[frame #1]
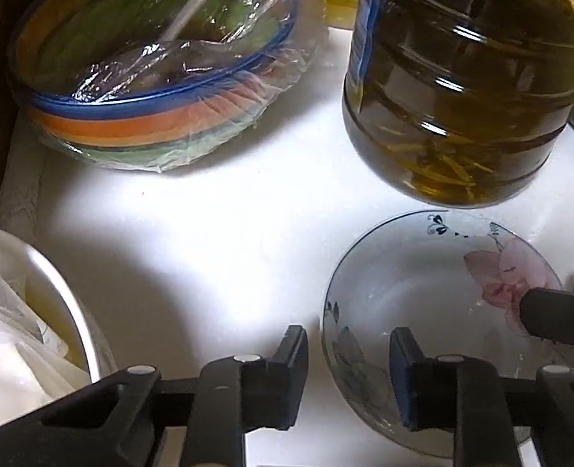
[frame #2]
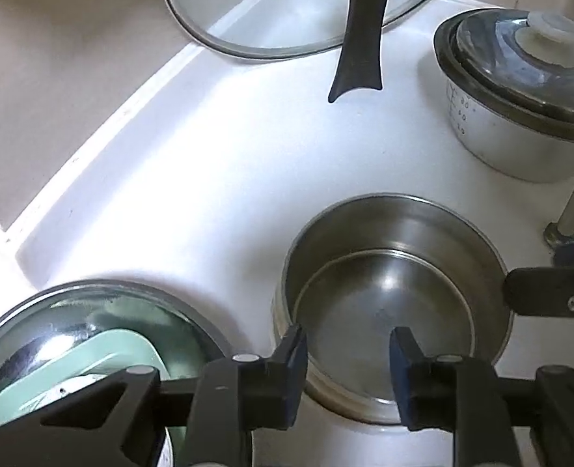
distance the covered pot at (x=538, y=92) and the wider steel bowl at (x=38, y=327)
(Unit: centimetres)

39.3

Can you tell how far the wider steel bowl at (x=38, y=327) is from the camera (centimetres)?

29.3

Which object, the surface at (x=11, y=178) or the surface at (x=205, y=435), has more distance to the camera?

surface at (x=11, y=178)

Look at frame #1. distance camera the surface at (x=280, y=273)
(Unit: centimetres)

20.5

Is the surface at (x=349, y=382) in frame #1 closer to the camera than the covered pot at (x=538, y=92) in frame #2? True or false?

True.

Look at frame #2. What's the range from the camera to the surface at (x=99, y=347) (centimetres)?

29.8

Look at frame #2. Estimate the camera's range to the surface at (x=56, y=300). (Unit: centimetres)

29.8

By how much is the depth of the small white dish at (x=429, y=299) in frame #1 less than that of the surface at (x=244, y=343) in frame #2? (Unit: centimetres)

12.9

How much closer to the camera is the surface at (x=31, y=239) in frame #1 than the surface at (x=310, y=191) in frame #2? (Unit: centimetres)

18.1

